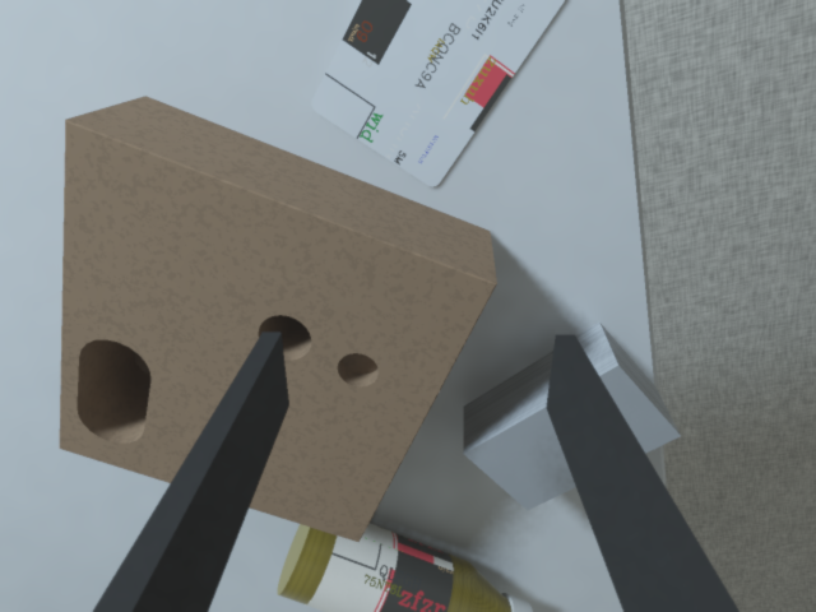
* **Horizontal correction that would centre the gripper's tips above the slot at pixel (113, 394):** 5.3 in
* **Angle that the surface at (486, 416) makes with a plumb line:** 0°
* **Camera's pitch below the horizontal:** 59°
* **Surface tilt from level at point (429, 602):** 50°
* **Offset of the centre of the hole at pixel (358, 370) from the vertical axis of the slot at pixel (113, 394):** 3.9 in
